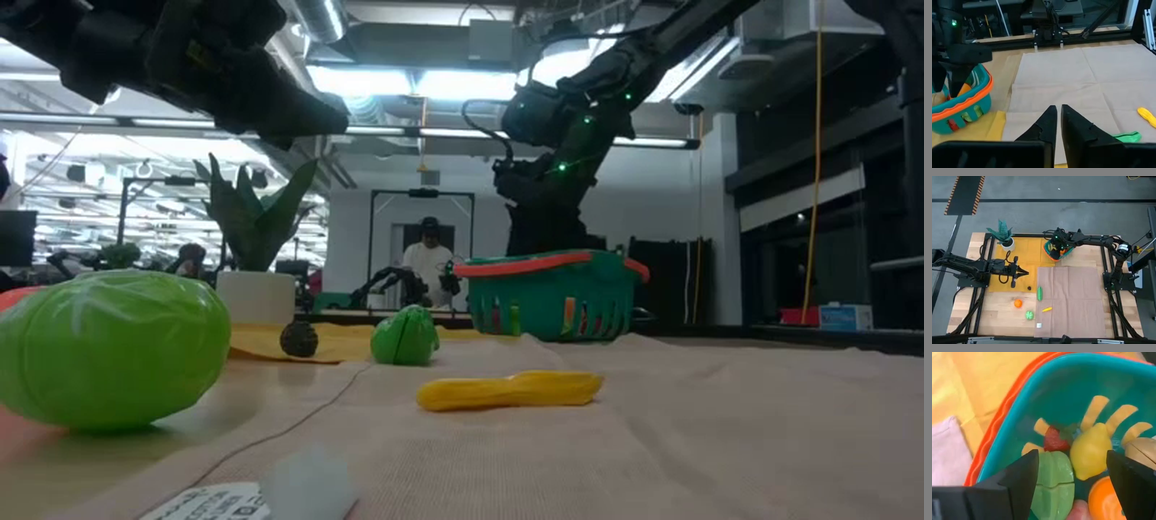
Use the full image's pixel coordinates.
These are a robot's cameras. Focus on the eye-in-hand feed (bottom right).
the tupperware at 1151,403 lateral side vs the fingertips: Right
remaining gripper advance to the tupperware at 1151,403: 3 centimetres
